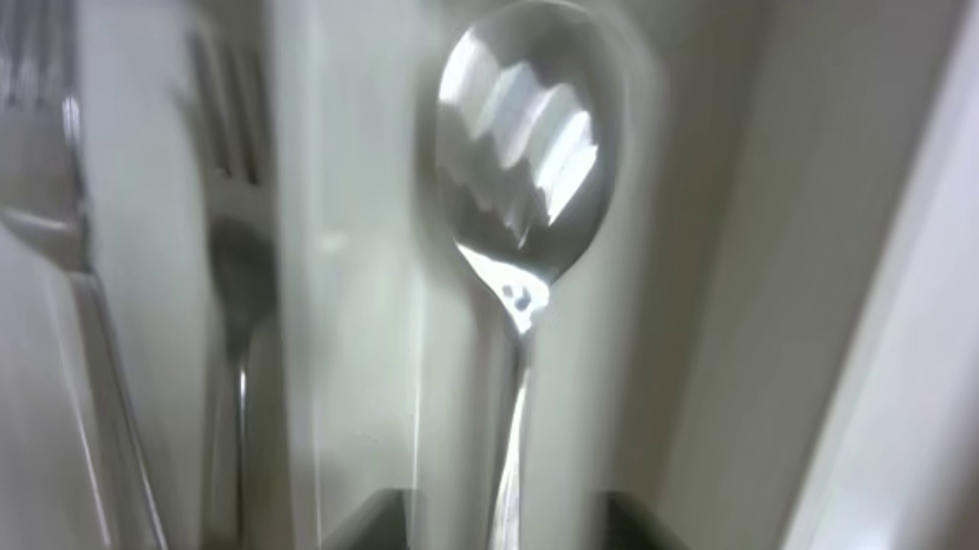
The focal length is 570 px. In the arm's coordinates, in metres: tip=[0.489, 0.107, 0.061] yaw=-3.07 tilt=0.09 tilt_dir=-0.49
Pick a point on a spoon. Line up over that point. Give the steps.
Spoon: pixel (528, 103)
Spot straight below the gripper: (516, 351)
Error right in the image ~ 0.002 m
Error up in the image ~ 0.064 m
Image right, in the arm's axes = (cos(yaw), sin(yaw)) = (cos(-3.07), sin(-3.07)) = (-0.997, -0.072)
Image up, in the arm's axes = (-sin(yaw), cos(yaw)) = (0.072, -0.997)
Move = error right * image right + error up * image up = 0.002 * (-0.997, -0.072) + 0.064 * (0.072, -0.997) = (0.003, -0.064) m
Target = tip + move = (0.489, 0.107) + (0.003, -0.064) = (0.492, 0.043) m
Length of the move = sqrt(0.003**2 + (-0.064)**2) = 0.064 m
Lined up already (within 0.02 m)? 0.064 >= 0.02, so no
